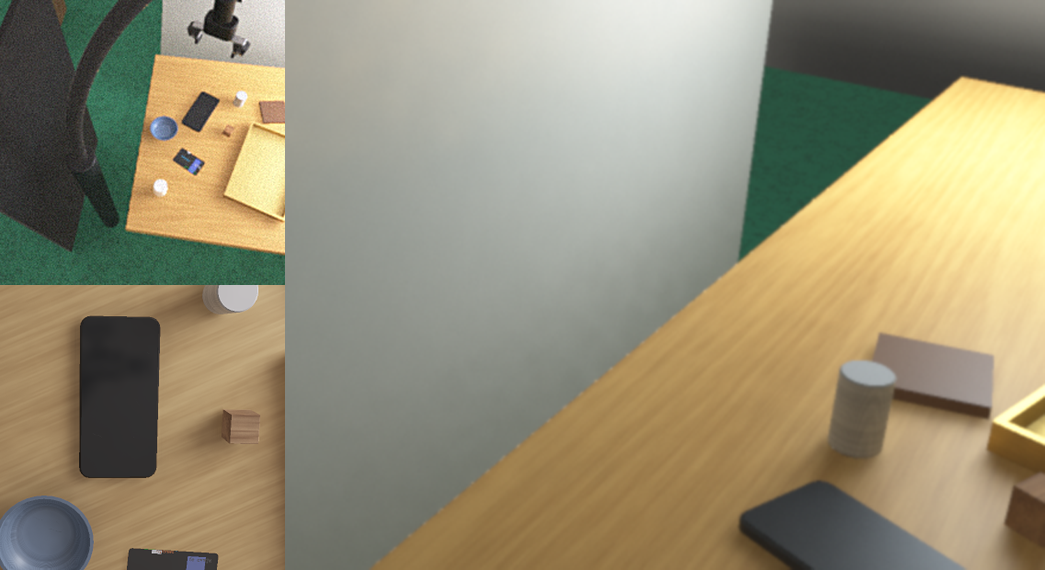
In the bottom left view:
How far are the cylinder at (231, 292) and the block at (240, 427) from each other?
0.115 m
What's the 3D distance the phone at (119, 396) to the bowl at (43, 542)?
0.151 m
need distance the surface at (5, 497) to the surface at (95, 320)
0.179 m
